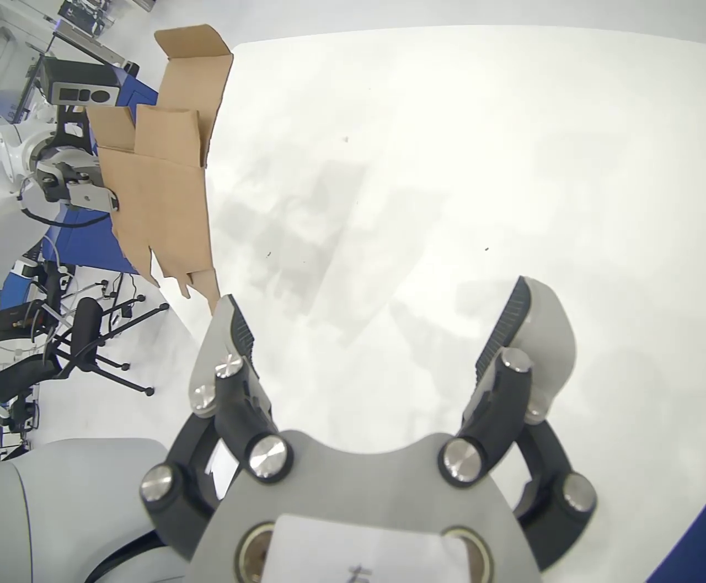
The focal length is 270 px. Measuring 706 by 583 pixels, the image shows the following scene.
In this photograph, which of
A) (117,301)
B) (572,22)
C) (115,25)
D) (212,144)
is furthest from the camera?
(115,25)

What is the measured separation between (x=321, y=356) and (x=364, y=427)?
0.094m

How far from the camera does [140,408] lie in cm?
185.6

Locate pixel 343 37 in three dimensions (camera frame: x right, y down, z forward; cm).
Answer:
(-3.4, -40.1, 42.3)

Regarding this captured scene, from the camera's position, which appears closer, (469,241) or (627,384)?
(627,384)

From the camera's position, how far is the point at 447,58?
0.320m

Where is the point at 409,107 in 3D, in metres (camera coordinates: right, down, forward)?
(0.059, -0.215, 0.333)

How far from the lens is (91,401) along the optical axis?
2304 mm

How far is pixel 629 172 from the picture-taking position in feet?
0.699

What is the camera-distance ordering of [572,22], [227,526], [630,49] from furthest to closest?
[572,22]
[630,49]
[227,526]

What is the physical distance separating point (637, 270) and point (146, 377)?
2639mm

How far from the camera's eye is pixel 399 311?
0.288 m

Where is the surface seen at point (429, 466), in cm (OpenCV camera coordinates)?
(1.5, 4.1, 5.6)

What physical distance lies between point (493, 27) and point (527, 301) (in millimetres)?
383

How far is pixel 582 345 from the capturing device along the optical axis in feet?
0.685

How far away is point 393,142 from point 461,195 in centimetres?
12.0

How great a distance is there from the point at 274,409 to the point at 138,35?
20.405 feet

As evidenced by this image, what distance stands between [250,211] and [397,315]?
12.80 inches

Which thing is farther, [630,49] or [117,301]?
[117,301]

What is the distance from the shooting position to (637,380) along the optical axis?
0.616 feet

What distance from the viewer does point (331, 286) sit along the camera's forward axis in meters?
0.338

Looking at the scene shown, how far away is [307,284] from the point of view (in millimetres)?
358
